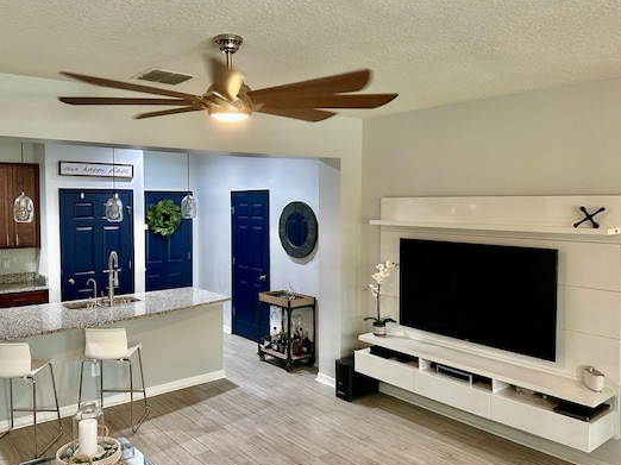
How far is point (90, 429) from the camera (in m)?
2.754
